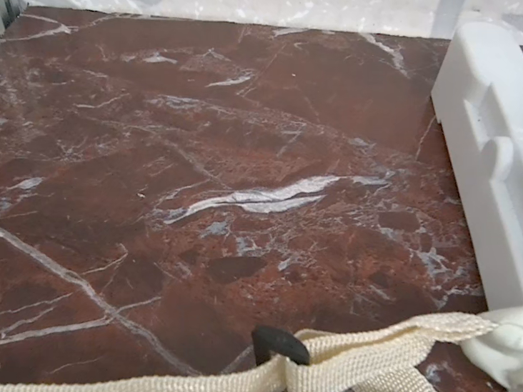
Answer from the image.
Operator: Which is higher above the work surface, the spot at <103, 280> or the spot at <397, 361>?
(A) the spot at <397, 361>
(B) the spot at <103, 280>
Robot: (A)
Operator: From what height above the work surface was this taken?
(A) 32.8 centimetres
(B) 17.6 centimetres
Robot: (B)
